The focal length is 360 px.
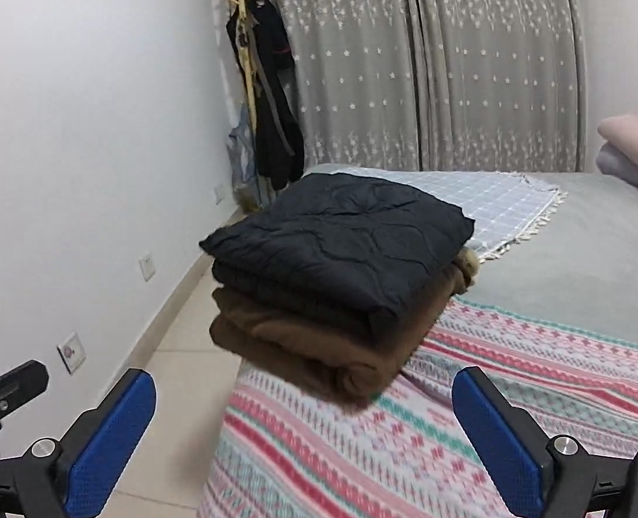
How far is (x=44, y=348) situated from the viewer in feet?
2.238

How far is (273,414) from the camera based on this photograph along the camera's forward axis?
16.43 inches

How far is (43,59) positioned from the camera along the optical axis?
0.637 m

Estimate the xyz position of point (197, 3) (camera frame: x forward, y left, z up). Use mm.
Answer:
(1642, 713, 1543)

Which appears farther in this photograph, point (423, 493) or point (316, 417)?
point (316, 417)

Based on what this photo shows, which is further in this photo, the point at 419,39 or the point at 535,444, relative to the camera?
the point at 419,39

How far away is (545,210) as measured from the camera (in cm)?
96.7

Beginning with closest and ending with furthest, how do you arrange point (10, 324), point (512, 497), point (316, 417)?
point (512, 497) < point (316, 417) < point (10, 324)

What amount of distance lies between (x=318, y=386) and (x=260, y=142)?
1.973 m

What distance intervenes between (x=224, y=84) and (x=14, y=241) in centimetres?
190.1

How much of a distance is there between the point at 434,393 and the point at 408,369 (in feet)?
0.180

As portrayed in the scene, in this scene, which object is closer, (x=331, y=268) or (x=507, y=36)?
(x=331, y=268)

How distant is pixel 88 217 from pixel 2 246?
0.357 metres

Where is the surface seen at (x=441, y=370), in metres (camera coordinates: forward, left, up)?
(0.463, -0.174, -0.157)

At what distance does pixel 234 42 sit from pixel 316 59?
545 mm

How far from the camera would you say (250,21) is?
1845mm

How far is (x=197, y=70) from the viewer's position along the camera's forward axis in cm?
170.5

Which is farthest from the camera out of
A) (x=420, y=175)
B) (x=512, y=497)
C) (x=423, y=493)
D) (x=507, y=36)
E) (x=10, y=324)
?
(x=507, y=36)

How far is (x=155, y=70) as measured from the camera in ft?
4.177

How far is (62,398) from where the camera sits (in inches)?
28.12

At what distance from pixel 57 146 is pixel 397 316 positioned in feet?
3.164

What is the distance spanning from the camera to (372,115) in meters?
2.204

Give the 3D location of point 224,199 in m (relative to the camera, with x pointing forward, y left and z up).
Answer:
(2.140, 0.590, 0.371)
